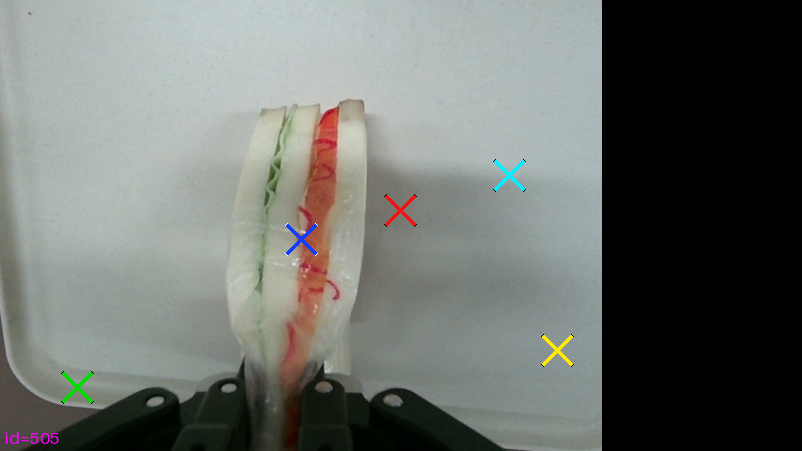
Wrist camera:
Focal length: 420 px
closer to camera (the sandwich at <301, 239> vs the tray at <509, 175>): the sandwich
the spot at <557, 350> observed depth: 238 millimetres
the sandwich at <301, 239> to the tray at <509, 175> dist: 128 millimetres
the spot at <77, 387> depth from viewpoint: 264 millimetres
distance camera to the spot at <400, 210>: 219 millimetres
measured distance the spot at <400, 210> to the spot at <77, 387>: 226 millimetres
